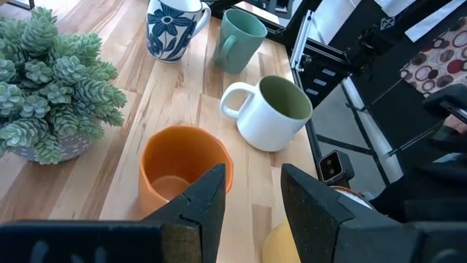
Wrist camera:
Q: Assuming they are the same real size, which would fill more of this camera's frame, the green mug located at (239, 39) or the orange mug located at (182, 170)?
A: The orange mug.
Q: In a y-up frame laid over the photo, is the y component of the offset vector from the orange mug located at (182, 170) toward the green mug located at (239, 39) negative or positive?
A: Positive.
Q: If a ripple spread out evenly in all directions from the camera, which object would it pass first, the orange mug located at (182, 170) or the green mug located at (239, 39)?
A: The orange mug.
